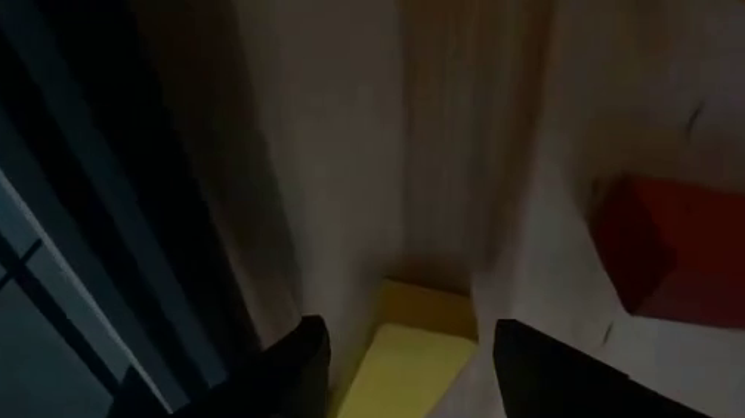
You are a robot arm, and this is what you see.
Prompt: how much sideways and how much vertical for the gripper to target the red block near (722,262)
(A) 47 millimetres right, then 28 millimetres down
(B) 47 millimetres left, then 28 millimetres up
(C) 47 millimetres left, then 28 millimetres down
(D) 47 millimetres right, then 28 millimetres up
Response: (D)

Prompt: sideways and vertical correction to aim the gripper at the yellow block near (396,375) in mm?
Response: 5 millimetres left, then 11 millimetres down

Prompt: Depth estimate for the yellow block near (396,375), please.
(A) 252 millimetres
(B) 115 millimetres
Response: (B)

